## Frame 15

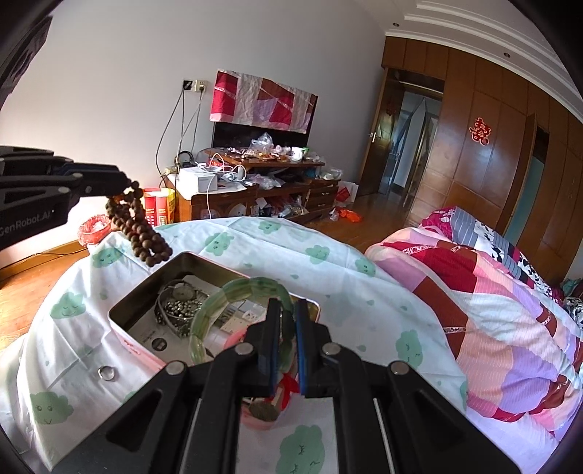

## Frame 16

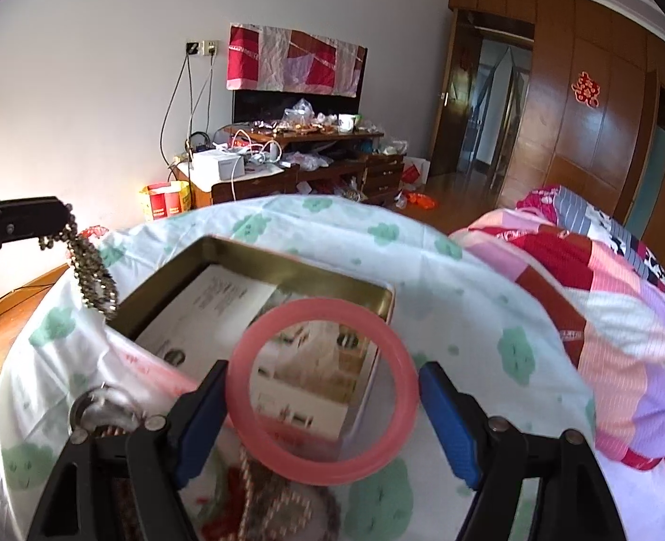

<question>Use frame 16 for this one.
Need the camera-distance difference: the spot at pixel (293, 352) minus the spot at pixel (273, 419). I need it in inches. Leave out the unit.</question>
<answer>3.8</answer>
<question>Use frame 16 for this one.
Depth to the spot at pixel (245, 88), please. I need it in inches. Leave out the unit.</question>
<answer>46.3</answer>
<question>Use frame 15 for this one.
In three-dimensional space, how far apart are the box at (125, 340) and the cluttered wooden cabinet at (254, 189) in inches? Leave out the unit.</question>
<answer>50.9</answer>
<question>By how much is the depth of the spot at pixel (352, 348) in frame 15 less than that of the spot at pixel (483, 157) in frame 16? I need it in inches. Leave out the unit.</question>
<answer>152.5</answer>
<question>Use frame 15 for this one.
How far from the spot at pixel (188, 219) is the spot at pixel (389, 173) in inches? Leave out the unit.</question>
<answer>154.0</answer>
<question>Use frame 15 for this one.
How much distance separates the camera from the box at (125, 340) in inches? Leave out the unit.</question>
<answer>6.7</answer>
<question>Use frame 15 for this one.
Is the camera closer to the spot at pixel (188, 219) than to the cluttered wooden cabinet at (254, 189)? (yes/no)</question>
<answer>yes</answer>
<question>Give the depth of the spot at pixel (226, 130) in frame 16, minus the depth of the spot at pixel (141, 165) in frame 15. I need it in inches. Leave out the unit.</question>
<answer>8.5</answer>
